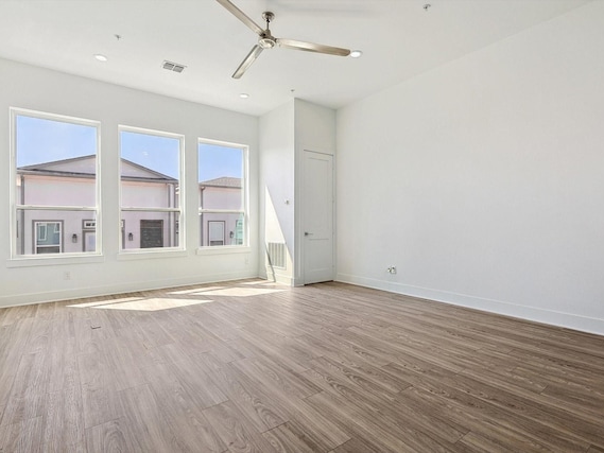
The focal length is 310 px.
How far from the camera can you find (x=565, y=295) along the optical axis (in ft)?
10.4

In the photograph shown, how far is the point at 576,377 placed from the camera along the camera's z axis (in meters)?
2.15

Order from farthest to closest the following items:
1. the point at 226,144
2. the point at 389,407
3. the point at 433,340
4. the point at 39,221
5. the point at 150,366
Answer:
1. the point at 226,144
2. the point at 39,221
3. the point at 433,340
4. the point at 150,366
5. the point at 389,407

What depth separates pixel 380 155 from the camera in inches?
202

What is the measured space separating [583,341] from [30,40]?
6.73 m

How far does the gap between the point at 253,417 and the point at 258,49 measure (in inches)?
124

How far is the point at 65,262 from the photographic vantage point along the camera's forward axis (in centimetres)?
461

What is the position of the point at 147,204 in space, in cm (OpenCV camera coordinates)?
(-260, -38, 533)

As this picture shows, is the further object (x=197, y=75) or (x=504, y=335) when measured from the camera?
(x=197, y=75)

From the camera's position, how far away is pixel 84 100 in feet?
15.5

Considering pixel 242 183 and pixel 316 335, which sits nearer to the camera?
pixel 316 335

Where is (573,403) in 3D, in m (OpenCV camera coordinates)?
(1.66, 1.08, 1.84)

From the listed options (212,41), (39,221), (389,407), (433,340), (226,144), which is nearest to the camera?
(389,407)

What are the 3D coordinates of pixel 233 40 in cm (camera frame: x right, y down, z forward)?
(-81, -219, 369)

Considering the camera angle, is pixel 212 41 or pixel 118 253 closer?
pixel 212 41

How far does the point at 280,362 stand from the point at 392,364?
876 millimetres

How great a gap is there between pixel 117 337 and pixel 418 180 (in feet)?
13.9

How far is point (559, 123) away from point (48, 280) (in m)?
6.70

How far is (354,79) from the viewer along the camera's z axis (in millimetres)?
4648

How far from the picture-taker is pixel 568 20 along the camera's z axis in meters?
3.12

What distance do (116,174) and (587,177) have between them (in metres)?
6.13

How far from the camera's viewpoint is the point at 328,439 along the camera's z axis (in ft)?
5.17

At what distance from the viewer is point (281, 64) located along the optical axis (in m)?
4.23
